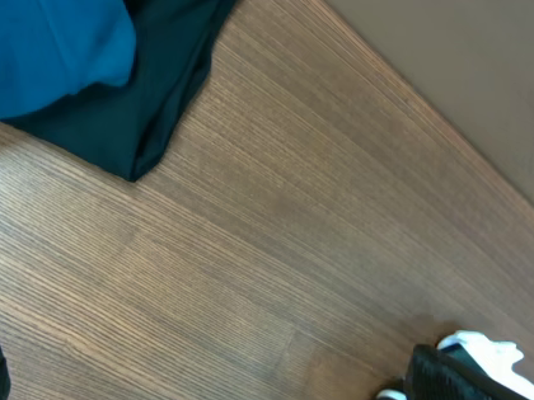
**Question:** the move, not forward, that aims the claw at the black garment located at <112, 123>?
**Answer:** Left by 0.064 meters and up by 0.010 meters

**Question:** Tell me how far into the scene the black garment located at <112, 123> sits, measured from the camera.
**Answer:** 0.269 meters

